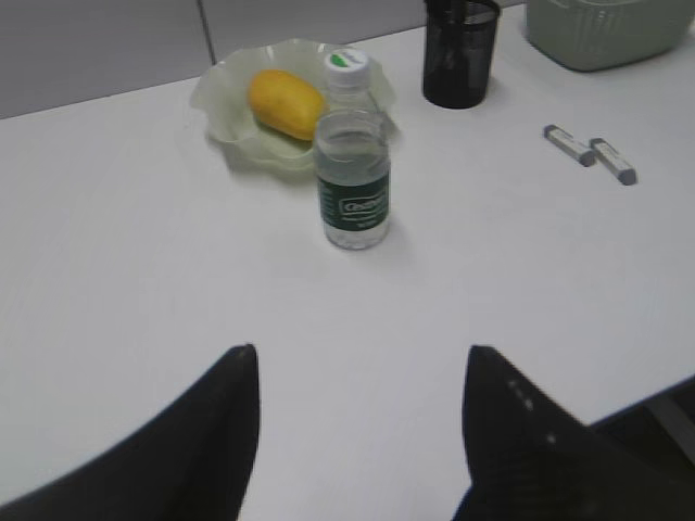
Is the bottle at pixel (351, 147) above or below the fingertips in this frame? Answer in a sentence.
In the frame, the bottle at pixel (351, 147) is above the fingertips.

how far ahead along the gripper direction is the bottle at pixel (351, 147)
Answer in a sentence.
In the pointing direction, the distance still to close between the jaws and the bottle at pixel (351, 147) is 0.296 m.

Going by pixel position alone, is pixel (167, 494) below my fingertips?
Yes.

